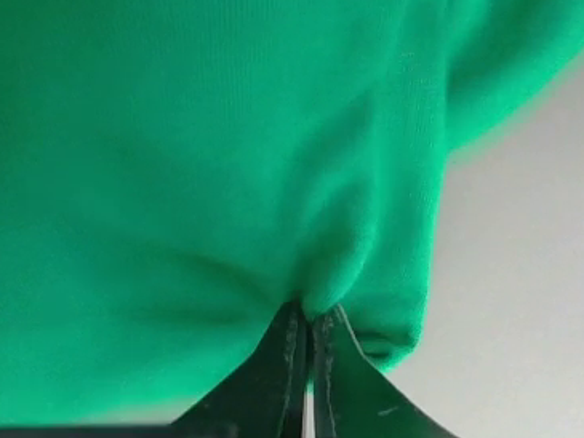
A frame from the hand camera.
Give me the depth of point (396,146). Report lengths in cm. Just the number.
13.5

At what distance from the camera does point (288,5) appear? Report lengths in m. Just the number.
0.123

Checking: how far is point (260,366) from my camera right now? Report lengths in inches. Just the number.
4.0

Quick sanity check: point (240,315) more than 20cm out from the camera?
no

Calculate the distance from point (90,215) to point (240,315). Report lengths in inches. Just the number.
1.6

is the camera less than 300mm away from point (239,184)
yes

